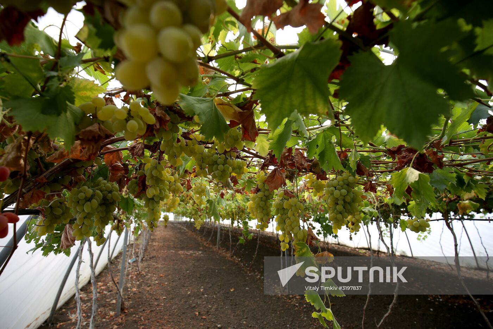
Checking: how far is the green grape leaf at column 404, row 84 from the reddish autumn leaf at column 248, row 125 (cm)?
approx. 38.6 centimeters
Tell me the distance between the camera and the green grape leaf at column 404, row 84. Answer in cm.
approx. 32.8 centimeters
